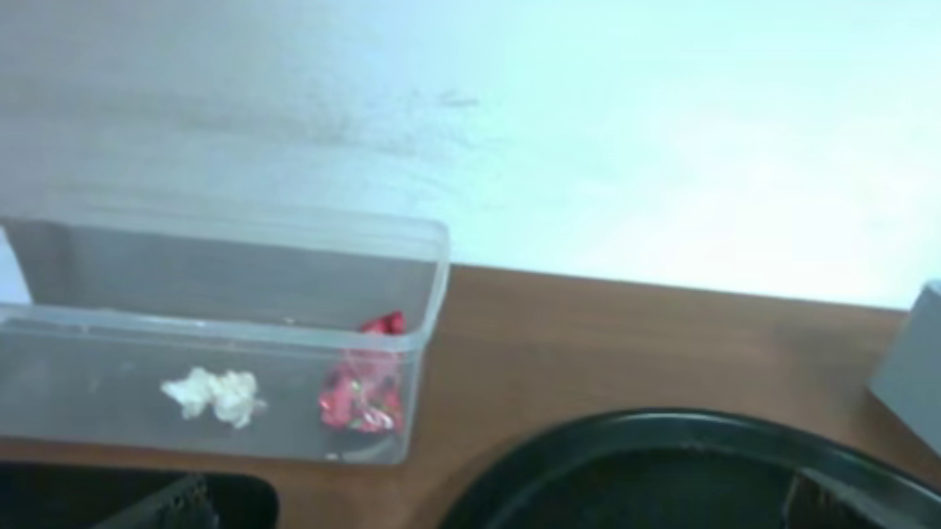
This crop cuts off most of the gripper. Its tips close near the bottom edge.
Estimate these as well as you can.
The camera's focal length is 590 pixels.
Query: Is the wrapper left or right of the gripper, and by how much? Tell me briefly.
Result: Maybe 3.1 inches left.
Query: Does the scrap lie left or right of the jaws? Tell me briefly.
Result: Easy: left.
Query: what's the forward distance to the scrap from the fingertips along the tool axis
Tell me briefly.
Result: 7.6 inches from the fingertips.
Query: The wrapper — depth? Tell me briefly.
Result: The wrapper sits about 12.5 inches away.
